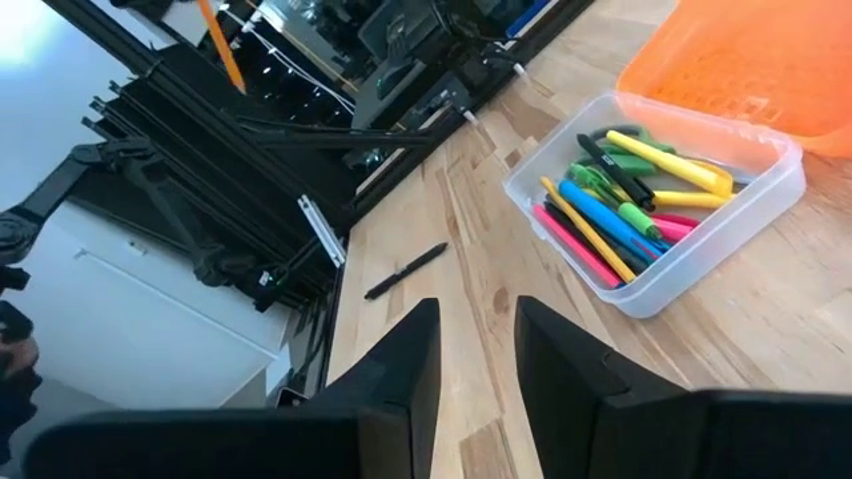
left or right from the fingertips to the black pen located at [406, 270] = Left
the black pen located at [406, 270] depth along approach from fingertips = 0.392 m
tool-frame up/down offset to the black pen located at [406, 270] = Down: 0.167 m
